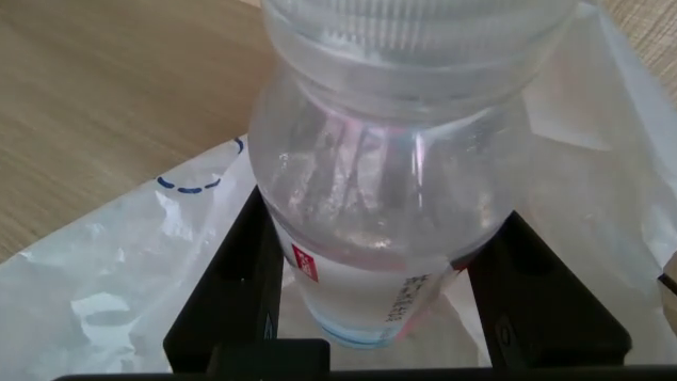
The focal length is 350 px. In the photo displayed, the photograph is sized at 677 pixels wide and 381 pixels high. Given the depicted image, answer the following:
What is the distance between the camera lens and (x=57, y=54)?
322 mm

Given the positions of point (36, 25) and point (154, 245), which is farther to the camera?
point (36, 25)

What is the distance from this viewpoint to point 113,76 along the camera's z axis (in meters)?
0.30

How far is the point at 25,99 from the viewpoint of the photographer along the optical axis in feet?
0.96

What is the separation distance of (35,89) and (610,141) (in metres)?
0.47

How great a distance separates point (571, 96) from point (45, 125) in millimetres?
405

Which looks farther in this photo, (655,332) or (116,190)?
(116,190)

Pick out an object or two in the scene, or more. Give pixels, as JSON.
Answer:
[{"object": "bottle", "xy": [392, 202]}]

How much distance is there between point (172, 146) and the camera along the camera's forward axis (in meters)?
0.26

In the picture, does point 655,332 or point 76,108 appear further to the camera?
point 76,108

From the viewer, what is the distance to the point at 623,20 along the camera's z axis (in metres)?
0.21

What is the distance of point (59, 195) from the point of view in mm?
241

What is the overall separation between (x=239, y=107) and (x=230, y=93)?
0.02 meters

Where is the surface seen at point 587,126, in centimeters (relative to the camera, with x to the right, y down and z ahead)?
(18.6, -4.8, 25.8)

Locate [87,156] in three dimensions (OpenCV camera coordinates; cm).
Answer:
(-18.8, -2.6, 25.9)

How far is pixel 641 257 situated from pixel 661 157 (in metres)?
0.08

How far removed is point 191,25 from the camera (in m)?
0.34

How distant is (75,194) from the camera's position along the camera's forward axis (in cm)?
24.2
